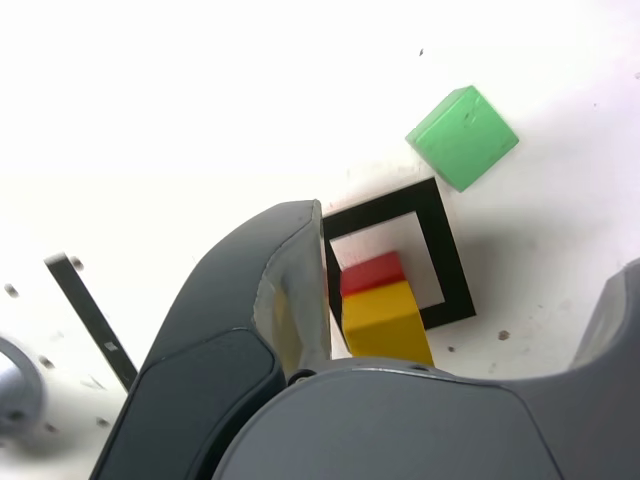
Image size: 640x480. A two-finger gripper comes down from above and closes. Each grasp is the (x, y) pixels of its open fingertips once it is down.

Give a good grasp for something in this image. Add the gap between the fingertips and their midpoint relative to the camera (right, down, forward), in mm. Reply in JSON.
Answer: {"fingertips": [[418, 76], [482, 196]], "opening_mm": 83, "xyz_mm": [81, -61, 234]}

